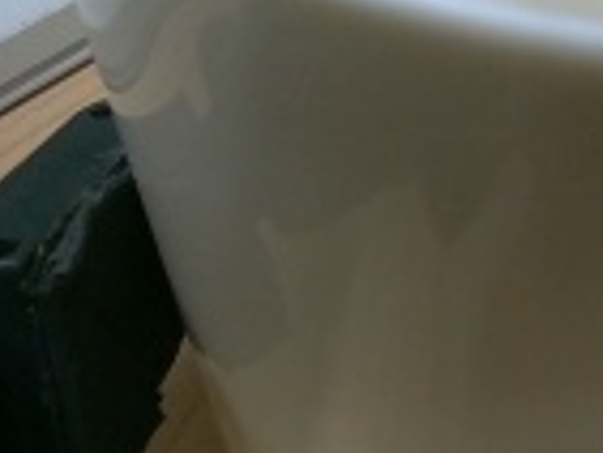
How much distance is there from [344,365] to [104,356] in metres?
0.029

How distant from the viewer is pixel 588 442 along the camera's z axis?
0.181 ft

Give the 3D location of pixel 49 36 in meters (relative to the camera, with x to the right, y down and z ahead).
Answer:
(-0.045, -0.035, 0.179)

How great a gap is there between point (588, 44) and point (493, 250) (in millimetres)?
13

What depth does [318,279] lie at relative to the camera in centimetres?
5.3

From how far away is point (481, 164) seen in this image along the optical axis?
0.132 ft

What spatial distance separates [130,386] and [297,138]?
45mm

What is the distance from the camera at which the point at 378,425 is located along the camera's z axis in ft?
0.201

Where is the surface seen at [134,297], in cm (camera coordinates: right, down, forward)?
(-1.4, 0.6, 8.5)

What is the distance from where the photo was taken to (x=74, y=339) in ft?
0.249

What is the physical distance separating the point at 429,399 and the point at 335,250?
13 mm

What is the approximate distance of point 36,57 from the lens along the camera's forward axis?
180mm

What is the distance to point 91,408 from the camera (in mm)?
79

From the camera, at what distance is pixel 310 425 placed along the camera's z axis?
2.64 inches

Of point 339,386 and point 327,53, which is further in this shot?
point 339,386

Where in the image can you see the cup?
(596,185)

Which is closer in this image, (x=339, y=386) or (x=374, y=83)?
(x=374, y=83)
